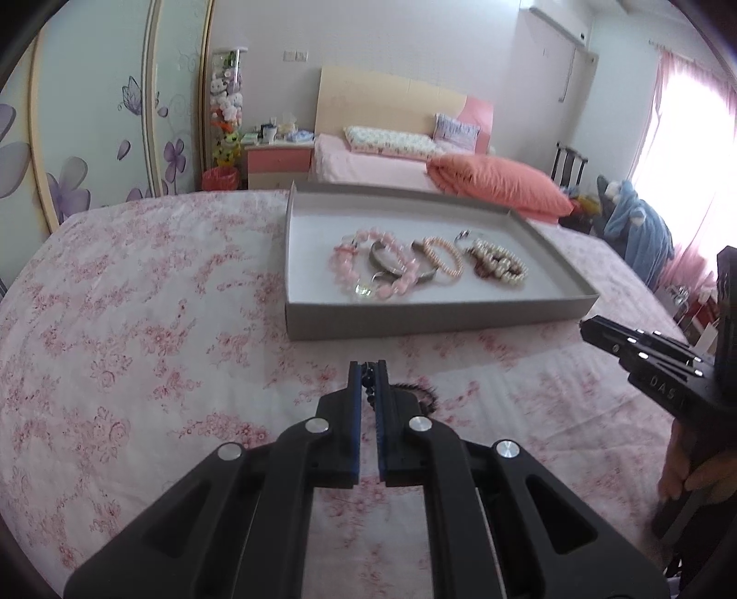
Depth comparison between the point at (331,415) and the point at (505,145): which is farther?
point at (505,145)
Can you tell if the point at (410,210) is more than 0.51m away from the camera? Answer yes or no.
No.
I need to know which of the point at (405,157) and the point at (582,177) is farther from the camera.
point at (582,177)
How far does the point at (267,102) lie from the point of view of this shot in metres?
1.63
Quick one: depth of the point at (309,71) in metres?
1.53
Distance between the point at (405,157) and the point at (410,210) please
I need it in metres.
1.56
